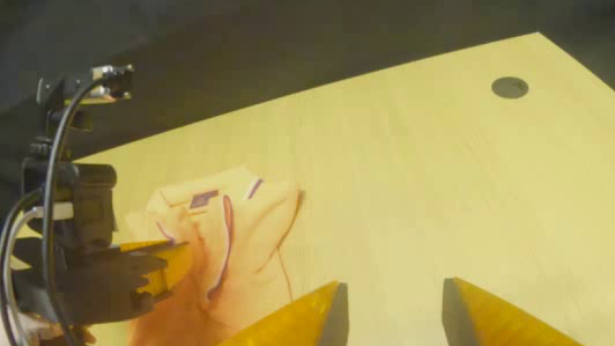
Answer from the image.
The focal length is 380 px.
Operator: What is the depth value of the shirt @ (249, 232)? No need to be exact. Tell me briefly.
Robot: About 41 cm.
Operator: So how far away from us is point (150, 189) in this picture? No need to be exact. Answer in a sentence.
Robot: Point (150, 189) sits about 55 cm away.
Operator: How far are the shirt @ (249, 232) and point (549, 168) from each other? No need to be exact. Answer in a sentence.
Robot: I'd say 35 cm.
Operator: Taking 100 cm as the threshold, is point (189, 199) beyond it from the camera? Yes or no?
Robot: No.
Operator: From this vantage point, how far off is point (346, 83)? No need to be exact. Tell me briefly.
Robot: Approximately 60 cm.
